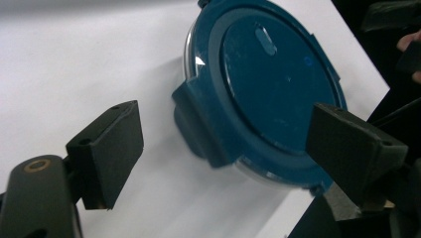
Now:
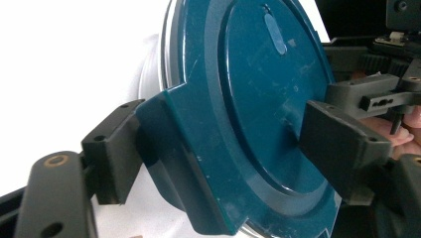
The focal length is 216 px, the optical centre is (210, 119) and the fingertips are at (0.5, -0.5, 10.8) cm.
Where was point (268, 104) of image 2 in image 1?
[263, 88]
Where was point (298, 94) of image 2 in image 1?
[293, 82]
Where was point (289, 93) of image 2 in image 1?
[283, 81]
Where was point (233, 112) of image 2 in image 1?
[231, 94]
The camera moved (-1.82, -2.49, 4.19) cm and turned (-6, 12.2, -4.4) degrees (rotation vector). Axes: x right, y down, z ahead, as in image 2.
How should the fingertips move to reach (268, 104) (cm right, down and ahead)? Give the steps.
In image 1: (263, 88)
Lens distortion: small
With the camera's turn undone = (263, 88) rotated by (6, -12.2, 4.4) degrees = (220, 68)
Parallax in x = 220 - 268 = -48 px
Pixels from centre = 220 - 210 = 10 px
Depth = (focal length × move right - pixels from centre × move ahead) / parallax = (216 × (-1.82) - 10 × 4.19) / (-48) = (-393.12 - 41.9) / (-48) = -435.02 / (-48) = 9.1 cm
Right of the camera = (x - centre x) × depth / focal length = (268 - 210) × 9.1 / 216 = 2.4 cm
Down from the camera = (y - centre y) × depth / focal length = (104 - 119) × 9.1 / 216 = -0.6 cm
From the fingertips = (right, down, depth) - fingertips = (2.4, -0.6, 9.1) - (0.5, -0.5, 10.8) = (1.9, -0.1, -1.7) cm
If I closed now, would that point be between the fingertips? yes
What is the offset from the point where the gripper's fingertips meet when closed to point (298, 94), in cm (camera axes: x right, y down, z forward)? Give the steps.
In image 1: (293, 82)
Lens distortion: small
With the camera's turn undone = (293, 82) rotated by (6, -12.2, 4.4) degrees = (248, 66)
Parallax in x = 248 - 298 = -50 px
Pixels from centre = 248 - 210 = 38 px
Depth = (focal length × move right - pixels from centre × move ahead) / parallax = (216 × (-1.82) - 38 × 4.19) / (-50) = (-393.12 - 159.22) / (-50) = -552.34 / (-50) = 11.0 cm
Right of the camera = (x - centre x) × depth / focal length = (298 - 210) × 11.0 / 216 = 4.5 cm
Down from the camera = (y - centre y) × depth / focal length = (94 - 119) × 11.0 / 216 = -1.3 cm
From the fingertips = (right, down, depth) - fingertips = (4.5, -1.3, 11.0) - (0.5, -0.5, 10.8) = (4.0, -0.8, 0.2) cm
If I closed now, would that point be between the fingertips? maybe
